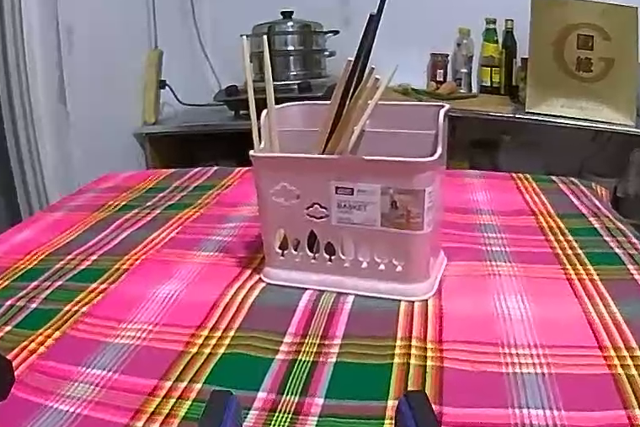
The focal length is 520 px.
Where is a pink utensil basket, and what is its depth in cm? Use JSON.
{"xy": [343, 222], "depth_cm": 38.3}
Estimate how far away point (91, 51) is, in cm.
121.6
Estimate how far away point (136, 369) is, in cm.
32.1
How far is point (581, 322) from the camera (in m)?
0.336
